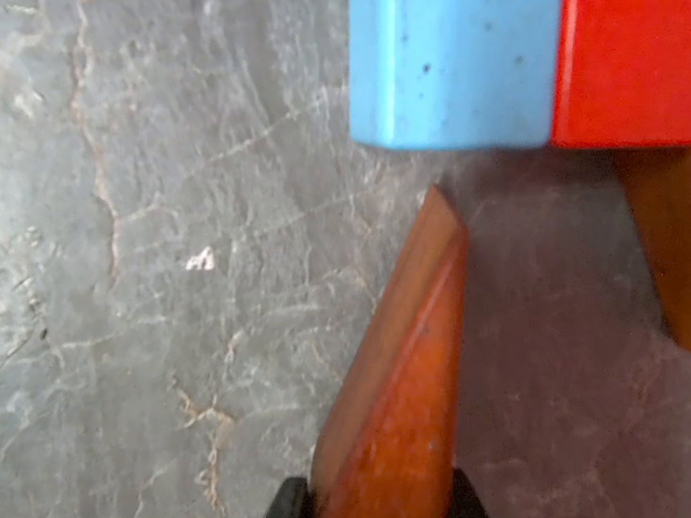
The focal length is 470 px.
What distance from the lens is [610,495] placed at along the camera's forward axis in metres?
0.14

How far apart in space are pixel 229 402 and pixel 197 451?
13mm

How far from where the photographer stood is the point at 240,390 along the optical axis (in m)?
0.11

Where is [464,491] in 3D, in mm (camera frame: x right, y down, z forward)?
(22, 40, 89)

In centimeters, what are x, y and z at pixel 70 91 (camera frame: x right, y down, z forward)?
(-5.0, -2.8, 8.6)

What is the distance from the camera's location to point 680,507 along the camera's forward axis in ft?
0.46

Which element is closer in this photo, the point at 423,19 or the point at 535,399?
the point at 423,19

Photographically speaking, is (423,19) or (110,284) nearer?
(423,19)

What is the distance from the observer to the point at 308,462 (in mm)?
114

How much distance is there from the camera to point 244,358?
0.344 ft

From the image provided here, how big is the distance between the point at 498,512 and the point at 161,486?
0.09 metres

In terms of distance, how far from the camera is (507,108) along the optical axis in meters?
0.07

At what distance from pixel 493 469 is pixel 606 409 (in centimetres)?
3.5

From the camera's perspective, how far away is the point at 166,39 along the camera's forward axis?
0.284ft

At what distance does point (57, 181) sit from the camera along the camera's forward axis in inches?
3.53

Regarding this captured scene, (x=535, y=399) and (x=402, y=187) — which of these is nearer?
(x=402, y=187)

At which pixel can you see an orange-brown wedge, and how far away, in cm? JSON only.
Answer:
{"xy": [391, 404], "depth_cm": 8.1}

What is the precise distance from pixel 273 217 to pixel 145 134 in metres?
0.03
